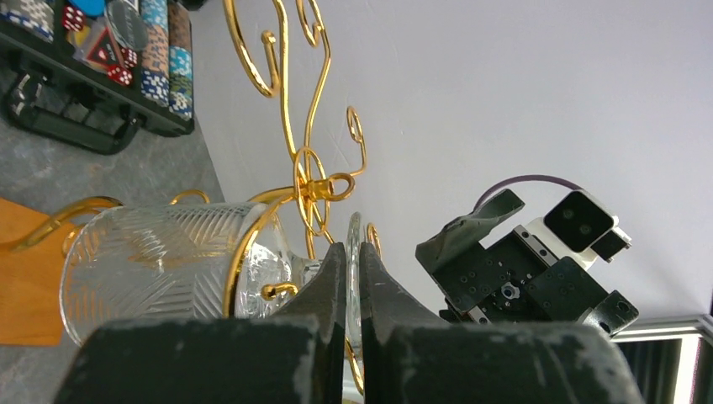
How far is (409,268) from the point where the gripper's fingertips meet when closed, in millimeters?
646

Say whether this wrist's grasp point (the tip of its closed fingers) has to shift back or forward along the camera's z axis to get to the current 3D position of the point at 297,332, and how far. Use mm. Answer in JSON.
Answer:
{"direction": "back", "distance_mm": 115}

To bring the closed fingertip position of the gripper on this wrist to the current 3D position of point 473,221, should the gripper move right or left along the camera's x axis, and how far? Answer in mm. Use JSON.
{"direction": "right", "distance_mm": 77}

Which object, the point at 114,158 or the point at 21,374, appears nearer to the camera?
the point at 21,374

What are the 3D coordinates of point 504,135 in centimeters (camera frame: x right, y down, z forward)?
(25.9, -12.2, 66.1)

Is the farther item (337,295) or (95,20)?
(95,20)

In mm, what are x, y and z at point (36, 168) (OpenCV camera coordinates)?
(-337, -35, 372)

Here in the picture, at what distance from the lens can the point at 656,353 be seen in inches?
111.68

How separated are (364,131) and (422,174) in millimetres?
139

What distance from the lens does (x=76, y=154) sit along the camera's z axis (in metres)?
0.42

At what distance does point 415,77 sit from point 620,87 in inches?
13.64

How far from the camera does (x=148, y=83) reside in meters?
0.47

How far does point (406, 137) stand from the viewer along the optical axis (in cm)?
68.4

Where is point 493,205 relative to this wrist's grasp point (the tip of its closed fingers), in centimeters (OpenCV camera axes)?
(10.8, -1.6, 14.4)

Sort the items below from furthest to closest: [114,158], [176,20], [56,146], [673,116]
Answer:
[673,116] → [176,20] → [114,158] → [56,146]

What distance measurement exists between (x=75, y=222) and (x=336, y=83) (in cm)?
45.1

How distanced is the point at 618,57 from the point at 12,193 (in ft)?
2.73

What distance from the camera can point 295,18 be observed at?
0.64m

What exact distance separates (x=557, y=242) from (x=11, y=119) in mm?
517

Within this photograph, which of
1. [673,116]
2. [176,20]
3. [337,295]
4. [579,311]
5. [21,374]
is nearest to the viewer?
[337,295]

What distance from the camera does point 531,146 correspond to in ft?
2.17

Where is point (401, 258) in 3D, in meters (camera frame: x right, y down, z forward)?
(0.083, 0.118, 0.773)

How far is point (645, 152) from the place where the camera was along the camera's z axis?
642 millimetres

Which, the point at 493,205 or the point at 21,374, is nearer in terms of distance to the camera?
the point at 493,205

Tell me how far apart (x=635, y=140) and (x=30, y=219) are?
860mm

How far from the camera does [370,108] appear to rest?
0.67 metres

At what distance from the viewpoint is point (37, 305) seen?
337mm
